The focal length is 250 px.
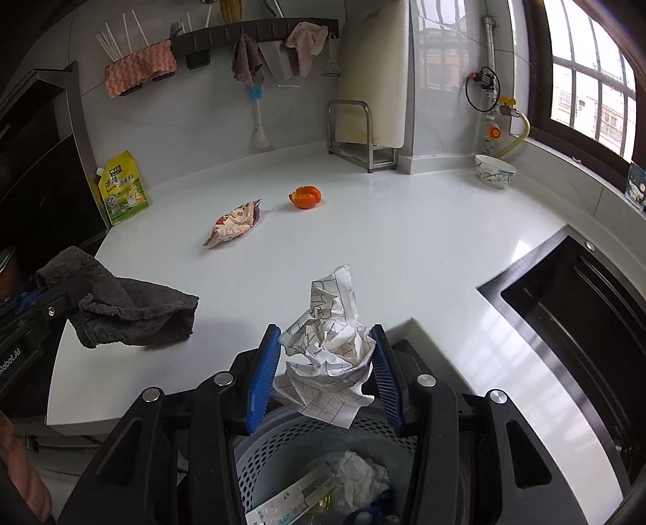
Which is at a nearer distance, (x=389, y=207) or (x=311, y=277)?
(x=311, y=277)

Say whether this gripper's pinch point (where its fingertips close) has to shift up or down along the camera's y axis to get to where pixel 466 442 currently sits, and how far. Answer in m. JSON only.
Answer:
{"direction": "down", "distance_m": 0.020}

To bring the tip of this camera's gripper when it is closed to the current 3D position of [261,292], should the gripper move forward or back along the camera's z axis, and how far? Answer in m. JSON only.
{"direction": "forward", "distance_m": 0.142}

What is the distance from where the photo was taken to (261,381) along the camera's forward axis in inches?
3.29

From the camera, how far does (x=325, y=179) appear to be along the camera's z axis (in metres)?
0.512

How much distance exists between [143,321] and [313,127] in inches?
26.46

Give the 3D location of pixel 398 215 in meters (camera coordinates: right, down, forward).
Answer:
(0.119, -0.098, 0.382)

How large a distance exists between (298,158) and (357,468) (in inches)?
29.52

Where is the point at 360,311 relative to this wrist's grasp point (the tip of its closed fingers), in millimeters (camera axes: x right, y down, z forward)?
(35, -1, 113)

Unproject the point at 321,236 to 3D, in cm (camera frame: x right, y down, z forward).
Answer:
(-0.4, -5.6, 34.6)

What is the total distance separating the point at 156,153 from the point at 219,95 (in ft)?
0.727

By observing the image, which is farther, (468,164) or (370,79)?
(468,164)

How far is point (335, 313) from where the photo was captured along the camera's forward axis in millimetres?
112

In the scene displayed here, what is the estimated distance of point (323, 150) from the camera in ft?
2.199

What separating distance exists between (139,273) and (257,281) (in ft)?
0.721

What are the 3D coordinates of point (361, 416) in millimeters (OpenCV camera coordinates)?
(42, 163, 251)

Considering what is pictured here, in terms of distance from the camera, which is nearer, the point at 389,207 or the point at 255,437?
the point at 255,437

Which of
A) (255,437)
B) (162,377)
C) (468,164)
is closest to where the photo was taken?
(162,377)

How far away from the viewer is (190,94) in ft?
1.412

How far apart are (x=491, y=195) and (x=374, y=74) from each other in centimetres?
37.1

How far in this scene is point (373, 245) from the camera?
322 mm

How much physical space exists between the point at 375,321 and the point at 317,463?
327 millimetres

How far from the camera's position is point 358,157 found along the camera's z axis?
56.0 cm

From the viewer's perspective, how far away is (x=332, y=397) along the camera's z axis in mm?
116

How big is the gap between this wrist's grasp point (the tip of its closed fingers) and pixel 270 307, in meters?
0.137

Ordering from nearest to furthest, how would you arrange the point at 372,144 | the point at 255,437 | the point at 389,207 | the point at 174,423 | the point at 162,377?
the point at 174,423 → the point at 162,377 → the point at 255,437 → the point at 389,207 → the point at 372,144

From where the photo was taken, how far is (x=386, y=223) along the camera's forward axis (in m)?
0.362
